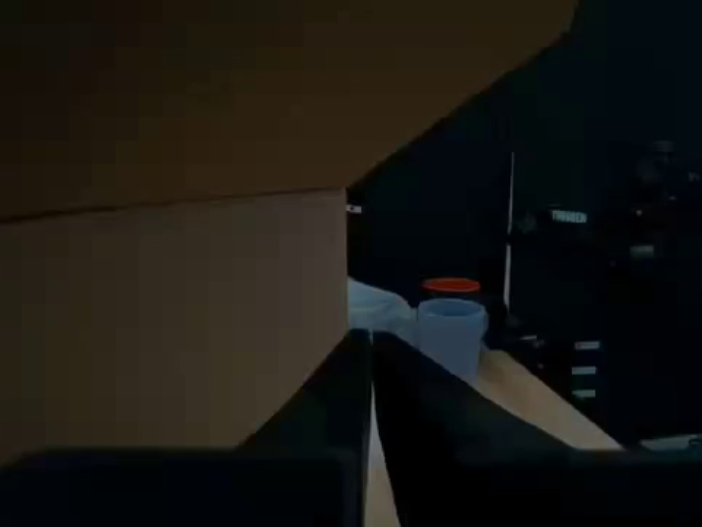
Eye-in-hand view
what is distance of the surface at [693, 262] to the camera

159.8 cm

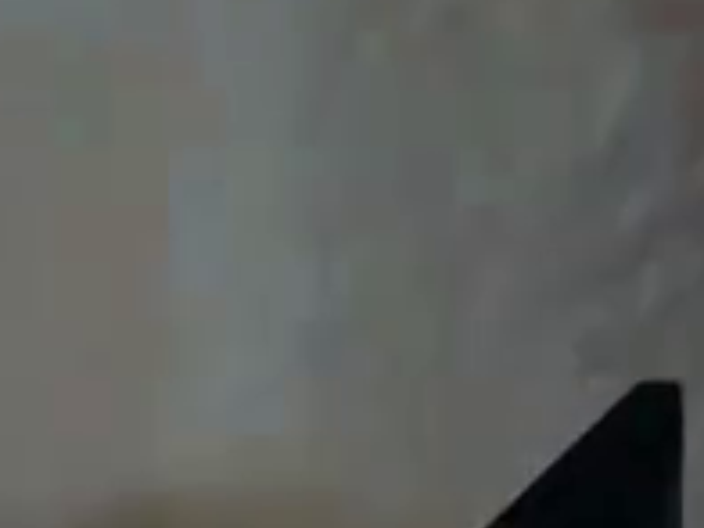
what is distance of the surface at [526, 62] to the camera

10.8 cm

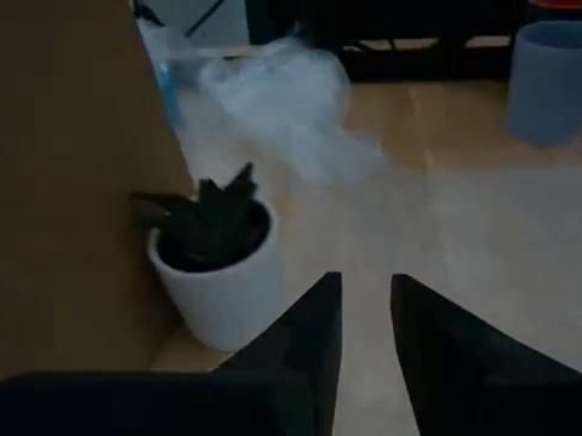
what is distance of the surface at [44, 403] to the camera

3.6 cm

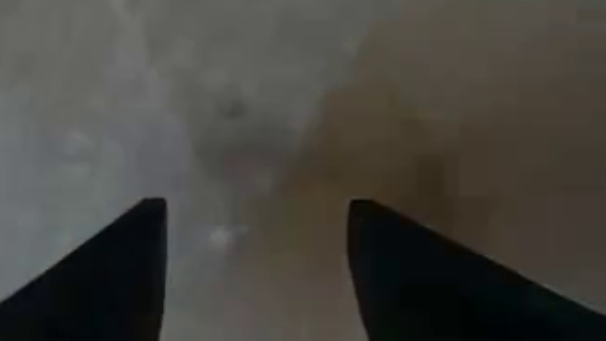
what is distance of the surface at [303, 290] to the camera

11.5 cm

